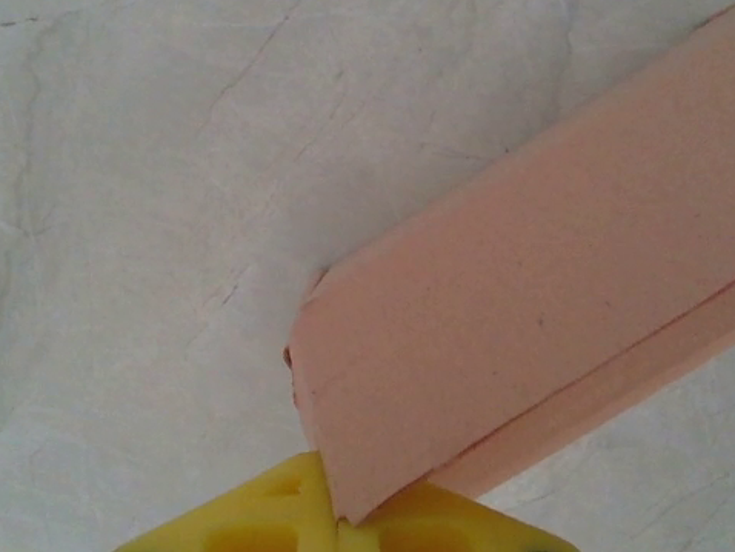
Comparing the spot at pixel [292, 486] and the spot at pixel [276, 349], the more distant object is the spot at pixel [276, 349].
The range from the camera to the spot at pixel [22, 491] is 21 cm.
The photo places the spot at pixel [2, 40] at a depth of 19 cm.
